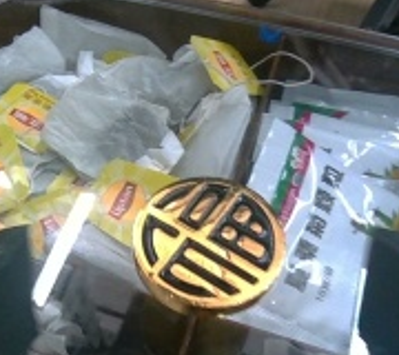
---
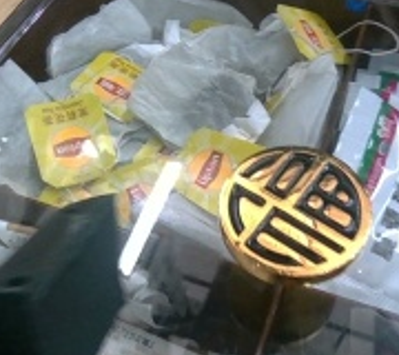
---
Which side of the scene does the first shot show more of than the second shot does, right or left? right
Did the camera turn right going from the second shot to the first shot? yes
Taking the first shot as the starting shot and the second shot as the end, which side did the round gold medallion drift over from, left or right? left
